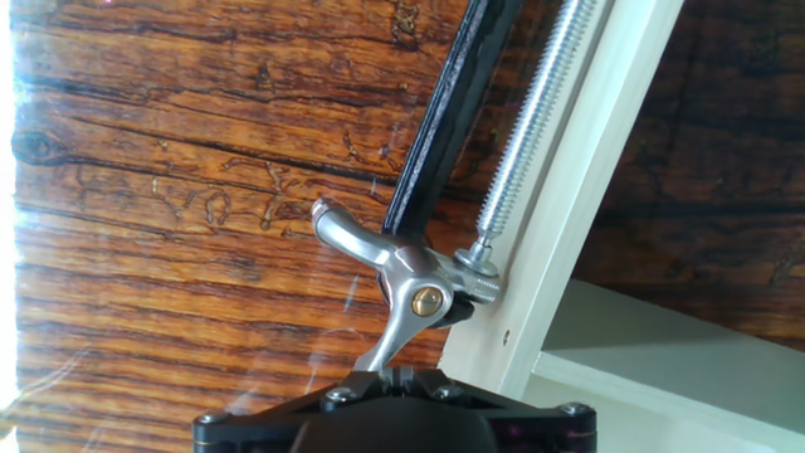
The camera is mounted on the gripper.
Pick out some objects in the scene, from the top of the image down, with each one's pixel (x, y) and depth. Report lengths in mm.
- black flat bar: [454, 102], 360 mm
- threaded metal rod: [502, 206], 293 mm

